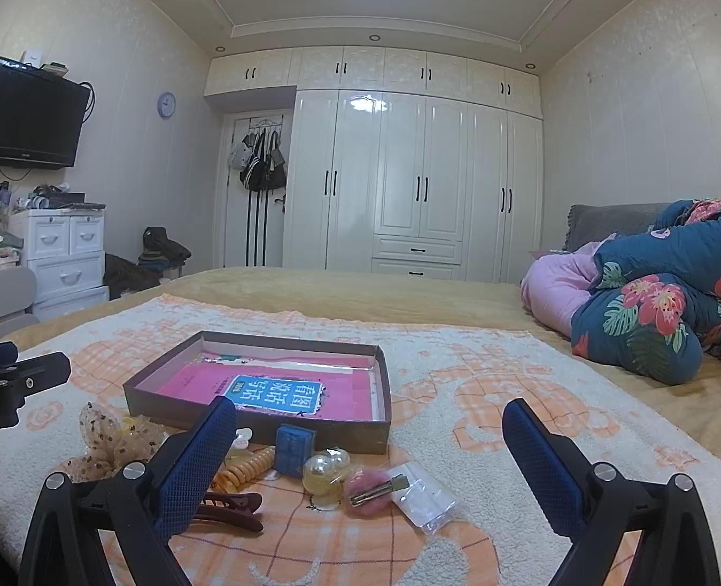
The z-distance from the camera to point (x=177, y=135) is 2.4 m.
The z-distance from the camera to point (x=224, y=261) is 3.5 m.
The z-distance from the camera to point (x=115, y=166) is 1.7 m.
